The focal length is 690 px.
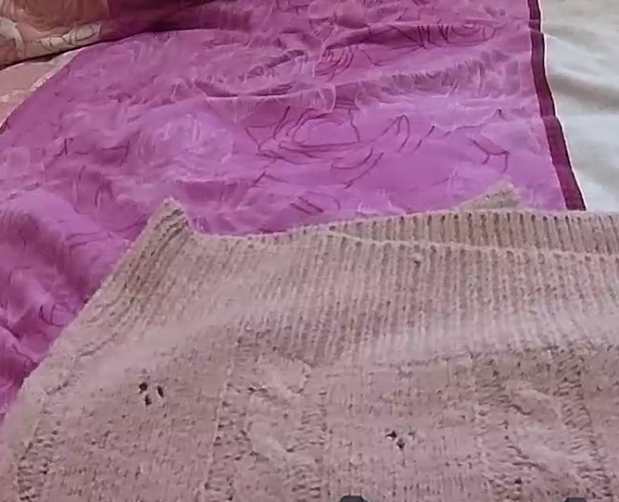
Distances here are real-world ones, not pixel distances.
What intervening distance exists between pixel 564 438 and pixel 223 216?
200mm

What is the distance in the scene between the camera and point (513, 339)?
20.5 centimetres

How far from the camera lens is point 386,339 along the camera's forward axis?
22.2cm

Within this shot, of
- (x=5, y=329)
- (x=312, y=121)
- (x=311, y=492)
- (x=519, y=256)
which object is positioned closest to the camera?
(x=311, y=492)

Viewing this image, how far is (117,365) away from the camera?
0.668 feet

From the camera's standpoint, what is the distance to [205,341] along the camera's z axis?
21.5 cm

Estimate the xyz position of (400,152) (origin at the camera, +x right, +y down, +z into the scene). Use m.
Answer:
(0.045, -0.050, 0.349)

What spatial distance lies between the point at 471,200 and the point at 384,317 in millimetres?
74

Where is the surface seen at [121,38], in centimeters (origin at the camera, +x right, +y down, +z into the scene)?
(-18.2, -20.1, 62.0)

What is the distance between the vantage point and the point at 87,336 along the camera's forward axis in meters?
0.216

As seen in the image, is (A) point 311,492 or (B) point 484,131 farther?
(B) point 484,131

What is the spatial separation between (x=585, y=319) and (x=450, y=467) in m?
0.073

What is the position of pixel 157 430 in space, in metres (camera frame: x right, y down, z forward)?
(-0.044, 0.048, 0.185)

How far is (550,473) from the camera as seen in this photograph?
0.161 metres

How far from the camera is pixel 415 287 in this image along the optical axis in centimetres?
24.3

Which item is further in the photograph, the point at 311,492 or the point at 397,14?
the point at 397,14

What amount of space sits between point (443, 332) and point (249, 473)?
8.1 centimetres

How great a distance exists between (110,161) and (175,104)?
0.057 meters

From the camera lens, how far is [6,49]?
25.16 inches

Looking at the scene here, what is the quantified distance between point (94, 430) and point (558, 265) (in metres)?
0.167

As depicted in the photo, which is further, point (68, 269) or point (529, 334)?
point (68, 269)

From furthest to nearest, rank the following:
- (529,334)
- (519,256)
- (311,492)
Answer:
(519,256) → (529,334) → (311,492)

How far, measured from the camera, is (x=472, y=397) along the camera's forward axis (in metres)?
0.189
